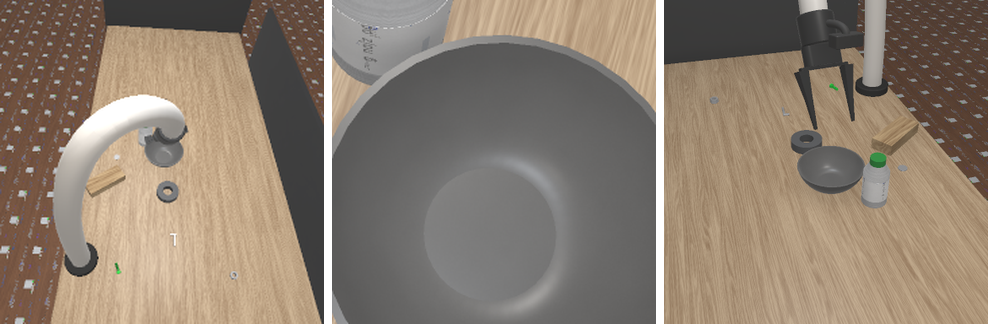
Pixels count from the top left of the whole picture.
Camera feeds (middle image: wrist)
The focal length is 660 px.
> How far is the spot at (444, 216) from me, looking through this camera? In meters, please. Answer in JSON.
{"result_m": 0.268}
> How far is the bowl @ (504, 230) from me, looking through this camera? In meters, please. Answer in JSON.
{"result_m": 0.271}
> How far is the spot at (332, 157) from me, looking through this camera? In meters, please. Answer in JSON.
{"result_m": 0.224}
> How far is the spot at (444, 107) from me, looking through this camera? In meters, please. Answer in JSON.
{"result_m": 0.261}
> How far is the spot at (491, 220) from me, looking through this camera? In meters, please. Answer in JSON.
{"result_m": 0.271}
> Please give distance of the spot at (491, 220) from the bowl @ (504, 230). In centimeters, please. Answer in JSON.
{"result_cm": 0.7}
